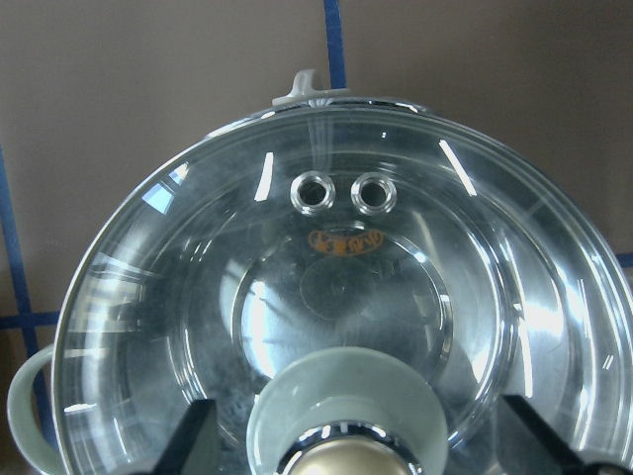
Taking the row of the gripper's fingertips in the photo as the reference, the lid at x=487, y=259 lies above it.
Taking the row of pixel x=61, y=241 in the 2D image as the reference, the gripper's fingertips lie below it.
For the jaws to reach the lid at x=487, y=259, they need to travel 81 millimeters right, 38 millimeters up and 96 millimeters forward.
